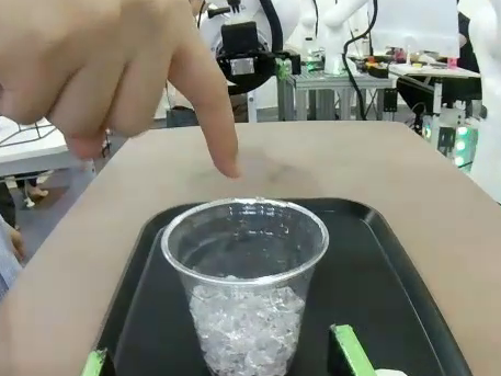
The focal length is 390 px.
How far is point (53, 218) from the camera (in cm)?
255.7
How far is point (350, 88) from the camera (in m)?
2.110
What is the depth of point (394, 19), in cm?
202.1
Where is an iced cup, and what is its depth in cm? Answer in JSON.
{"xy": [246, 254], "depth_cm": 26.0}
